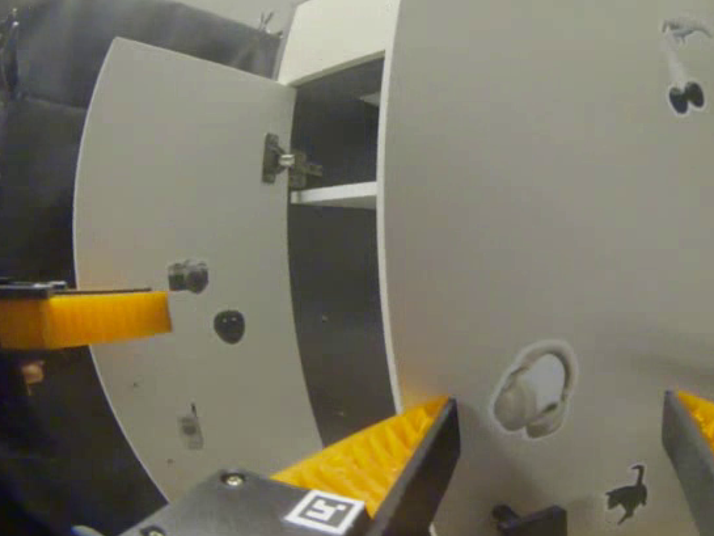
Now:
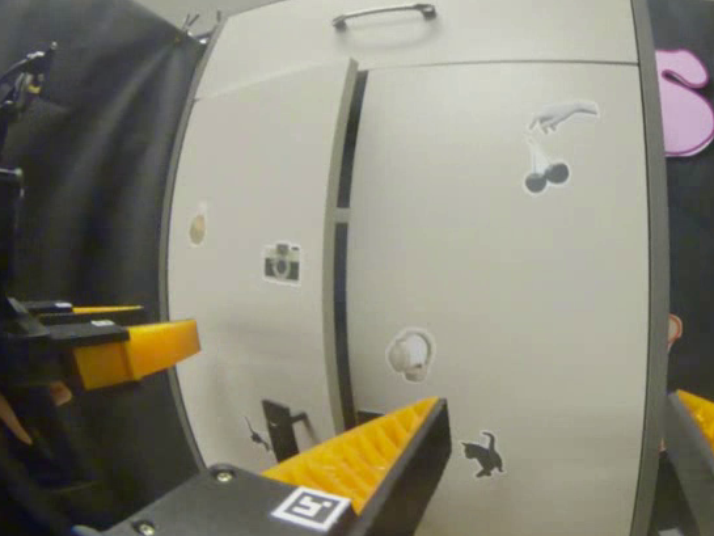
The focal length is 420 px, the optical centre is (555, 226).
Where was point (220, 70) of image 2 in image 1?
[299, 56]
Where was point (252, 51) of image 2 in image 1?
[329, 35]
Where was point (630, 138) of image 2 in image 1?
out of view
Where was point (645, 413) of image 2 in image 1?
out of view
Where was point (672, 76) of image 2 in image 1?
out of view
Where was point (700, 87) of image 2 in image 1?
out of view
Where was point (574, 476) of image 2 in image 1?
hidden
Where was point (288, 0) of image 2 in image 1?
out of view
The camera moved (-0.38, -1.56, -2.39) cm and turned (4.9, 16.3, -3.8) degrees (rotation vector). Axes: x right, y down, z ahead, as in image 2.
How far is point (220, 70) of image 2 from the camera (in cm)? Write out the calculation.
Same point in image 1: (299, 56)
Lens distortion: too large to triangulate
Depth by eye ≈ 35.6 cm
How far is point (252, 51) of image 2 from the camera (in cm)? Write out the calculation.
Same point in image 1: (329, 35)
Lens distortion: too large to triangulate
Depth by eye ≈ 36.0 cm
